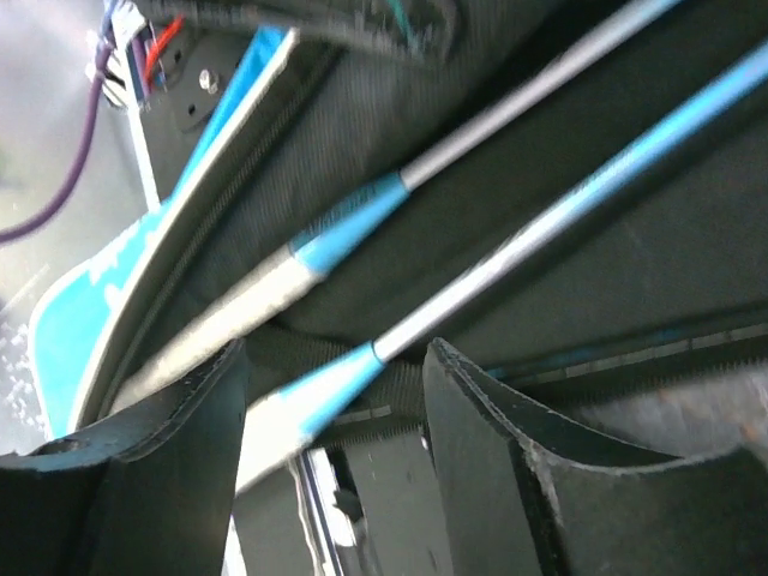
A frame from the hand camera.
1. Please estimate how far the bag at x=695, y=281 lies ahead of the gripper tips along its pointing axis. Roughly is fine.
2 centimeters
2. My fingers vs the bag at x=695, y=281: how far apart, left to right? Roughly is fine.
right: 11 centimeters
